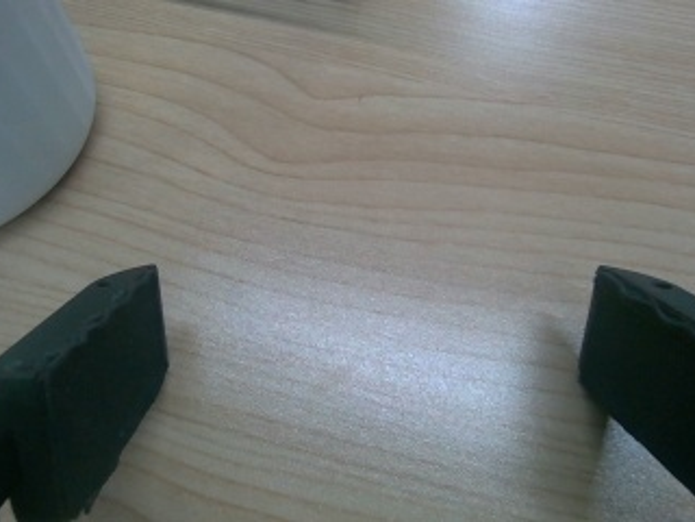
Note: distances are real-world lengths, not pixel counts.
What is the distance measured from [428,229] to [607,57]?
0.086m

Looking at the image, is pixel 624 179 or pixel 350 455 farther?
pixel 624 179

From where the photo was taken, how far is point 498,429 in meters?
0.095

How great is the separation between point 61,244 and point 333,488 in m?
0.084

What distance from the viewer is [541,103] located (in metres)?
0.137

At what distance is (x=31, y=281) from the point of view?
4.16 inches

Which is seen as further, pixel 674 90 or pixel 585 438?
pixel 674 90

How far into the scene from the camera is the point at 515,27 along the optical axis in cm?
15.2

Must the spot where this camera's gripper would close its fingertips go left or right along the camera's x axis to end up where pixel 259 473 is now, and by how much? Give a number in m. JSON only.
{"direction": "left", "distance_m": 0.022}

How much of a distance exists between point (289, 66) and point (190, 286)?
0.075m

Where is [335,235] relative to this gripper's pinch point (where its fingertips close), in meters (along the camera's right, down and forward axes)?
(-0.008, -0.015, 0.002)

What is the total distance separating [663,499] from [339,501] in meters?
0.061

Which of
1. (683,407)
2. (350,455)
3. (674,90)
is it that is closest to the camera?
(683,407)

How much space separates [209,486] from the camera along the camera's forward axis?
0.287 ft

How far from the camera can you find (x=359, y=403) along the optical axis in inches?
3.79

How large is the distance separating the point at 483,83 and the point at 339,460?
111mm

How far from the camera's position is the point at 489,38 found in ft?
0.488

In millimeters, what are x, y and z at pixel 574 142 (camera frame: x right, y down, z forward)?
(62, -32, 130)

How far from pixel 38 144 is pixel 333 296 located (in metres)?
0.076

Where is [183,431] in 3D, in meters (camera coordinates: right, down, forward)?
(-0.032, 0.034, 0.092)

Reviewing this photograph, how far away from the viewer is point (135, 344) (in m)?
0.072

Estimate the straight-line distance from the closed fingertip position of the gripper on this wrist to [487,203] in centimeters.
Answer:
3.9

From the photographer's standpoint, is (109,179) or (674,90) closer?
(109,179)

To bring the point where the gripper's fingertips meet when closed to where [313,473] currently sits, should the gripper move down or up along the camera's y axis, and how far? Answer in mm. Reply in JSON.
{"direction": "down", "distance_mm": 32}

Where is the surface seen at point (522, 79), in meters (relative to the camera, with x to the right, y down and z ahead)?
(0.052, -0.054, 0.141)

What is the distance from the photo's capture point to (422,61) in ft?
0.470

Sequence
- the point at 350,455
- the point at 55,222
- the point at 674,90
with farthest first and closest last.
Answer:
the point at 674,90 → the point at 55,222 → the point at 350,455
